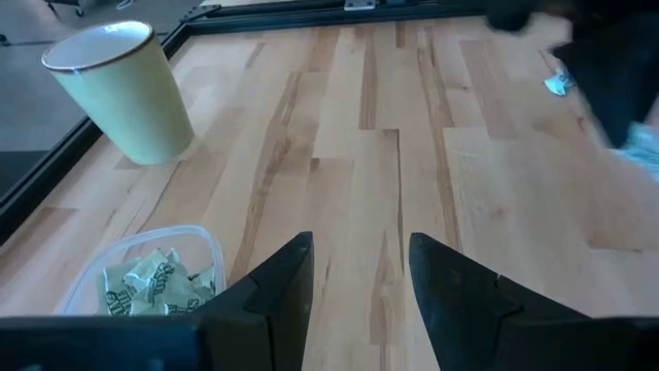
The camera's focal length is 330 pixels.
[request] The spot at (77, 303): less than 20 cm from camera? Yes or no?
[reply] no
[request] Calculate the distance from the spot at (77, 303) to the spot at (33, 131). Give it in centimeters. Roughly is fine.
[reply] 251 cm
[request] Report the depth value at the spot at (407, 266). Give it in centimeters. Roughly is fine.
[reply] 24 cm
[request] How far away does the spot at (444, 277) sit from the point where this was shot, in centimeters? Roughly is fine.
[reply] 8 cm
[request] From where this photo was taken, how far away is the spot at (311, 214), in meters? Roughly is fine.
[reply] 0.29 m
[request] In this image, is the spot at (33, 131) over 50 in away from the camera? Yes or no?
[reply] yes
